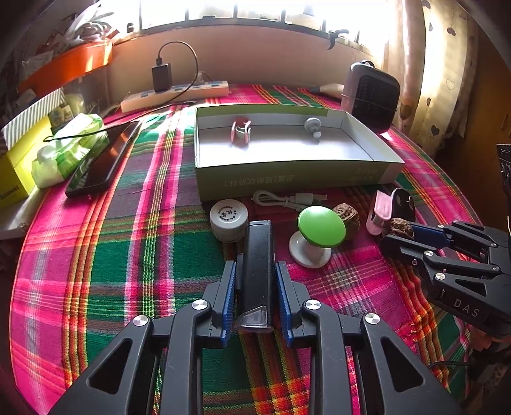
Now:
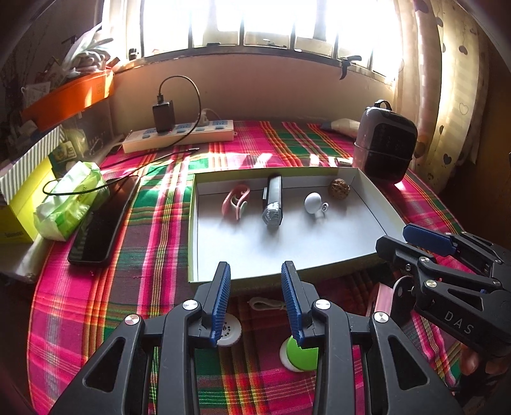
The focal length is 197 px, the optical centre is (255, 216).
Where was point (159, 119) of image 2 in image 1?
[158, 79]
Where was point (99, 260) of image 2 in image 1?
[99, 183]
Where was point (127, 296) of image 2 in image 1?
[125, 210]
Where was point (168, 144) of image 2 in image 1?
[166, 100]
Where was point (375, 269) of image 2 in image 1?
[370, 187]
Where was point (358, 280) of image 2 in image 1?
[356, 192]
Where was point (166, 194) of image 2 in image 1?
[167, 132]
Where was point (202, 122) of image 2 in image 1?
[198, 81]
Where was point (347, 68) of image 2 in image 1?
[335, 40]
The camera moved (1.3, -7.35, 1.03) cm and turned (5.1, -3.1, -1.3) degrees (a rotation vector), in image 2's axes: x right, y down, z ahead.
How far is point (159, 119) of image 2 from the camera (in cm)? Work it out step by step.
Same point in image 1: (158, 79)
Lens distortion: too large to triangulate
Depth by eye ≈ 34.8 cm
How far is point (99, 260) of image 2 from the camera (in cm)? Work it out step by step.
Same point in image 1: (99, 183)
Lens distortion: too large to triangulate
Depth by eye ≈ 16.3 cm
